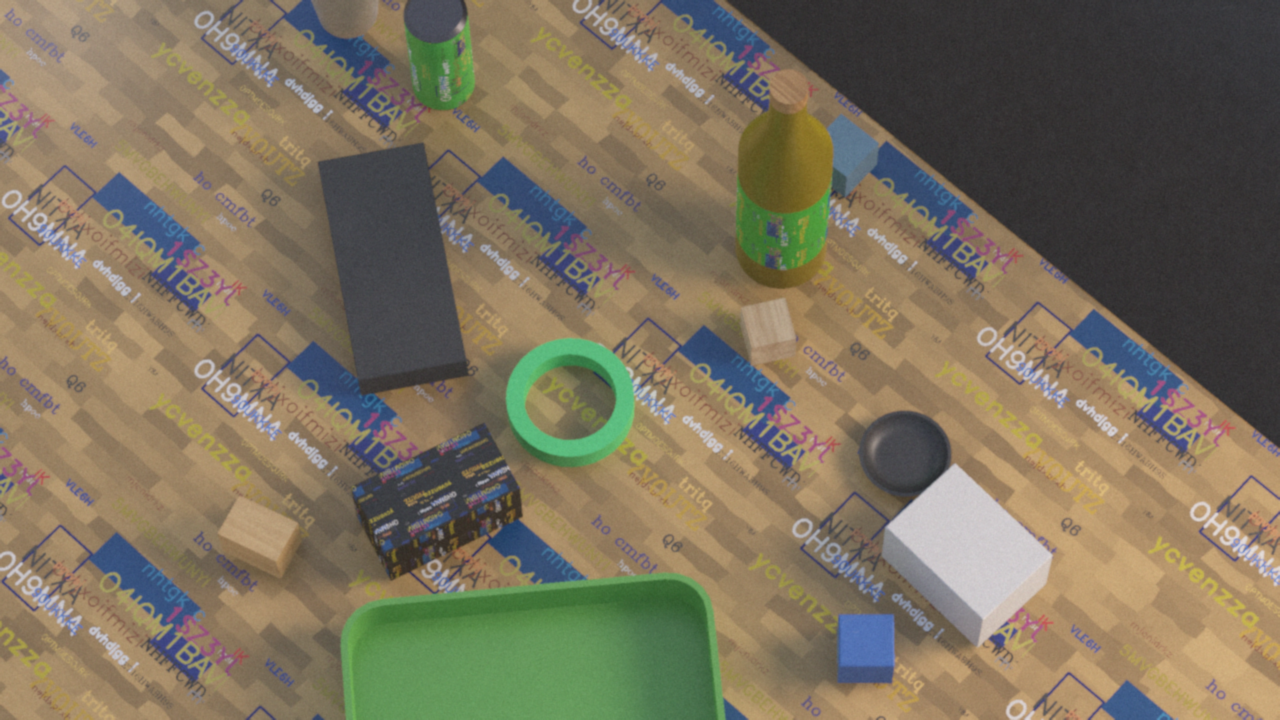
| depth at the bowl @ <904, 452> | 11 ft |
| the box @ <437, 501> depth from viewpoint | 11 ft |
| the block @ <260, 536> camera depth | 11 ft |
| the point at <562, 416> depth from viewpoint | 11 ft |
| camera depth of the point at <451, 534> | 11 ft |
